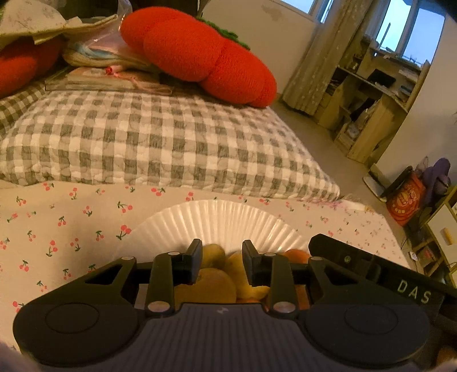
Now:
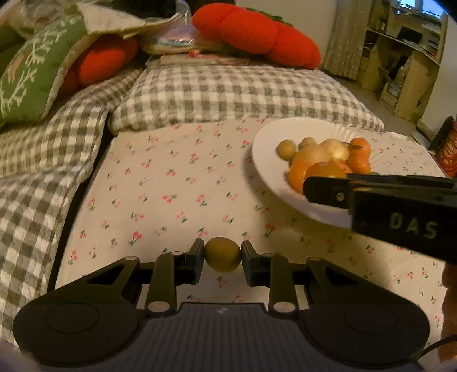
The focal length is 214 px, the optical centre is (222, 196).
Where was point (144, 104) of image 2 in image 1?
[15, 150]
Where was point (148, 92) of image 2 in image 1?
[24, 132]
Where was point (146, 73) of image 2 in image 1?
[48, 94]
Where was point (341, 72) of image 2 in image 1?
[299, 106]
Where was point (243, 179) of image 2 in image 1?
hidden
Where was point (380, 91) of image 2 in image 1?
[337, 131]
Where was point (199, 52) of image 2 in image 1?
[120, 69]
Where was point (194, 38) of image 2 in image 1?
[118, 50]
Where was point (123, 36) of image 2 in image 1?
[34, 41]
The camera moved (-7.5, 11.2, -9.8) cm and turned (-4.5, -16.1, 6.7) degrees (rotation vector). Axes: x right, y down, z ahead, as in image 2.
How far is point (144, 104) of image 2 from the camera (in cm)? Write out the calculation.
Match in image 1: (15, 150)
Lens distortion: too large to triangulate
Depth ≈ 32.6 cm
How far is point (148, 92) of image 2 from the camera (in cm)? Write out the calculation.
Match in image 1: (24, 132)
Lens distortion: too large to triangulate
Depth ≈ 33.0 cm
